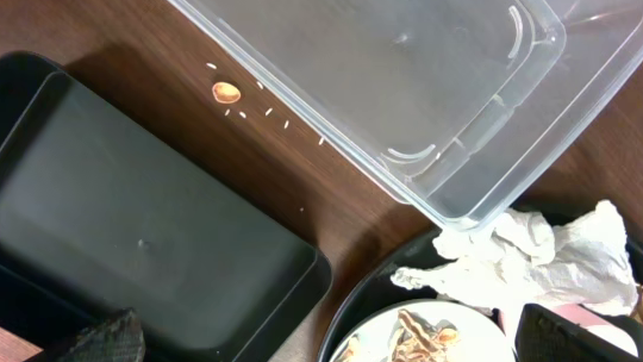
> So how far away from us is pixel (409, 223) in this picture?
I'd say 33.6 centimeters.
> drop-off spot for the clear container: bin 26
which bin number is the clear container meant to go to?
it's meant to go to bin 26.
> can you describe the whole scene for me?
a dark wooden surface holds an empty clear plastic container and an empty black one, with a few pale crumbs and a small orange-brown bit between them. at the bottom right, a dark round dish holds a crumpled white tissue and a white round item with brownish scraps on it. dark gripper tips poke in along the bottom edge.
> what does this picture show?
it shows a clear plastic container, a black tray and a dark round dish holding a crumpled tissue and some scraps, all on a brown wooden table.
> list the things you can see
clear container, black tray, crumpled tissue, dark round dish, food crumbs, wooden table
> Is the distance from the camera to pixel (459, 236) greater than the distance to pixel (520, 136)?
yes
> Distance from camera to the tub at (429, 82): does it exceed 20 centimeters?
yes
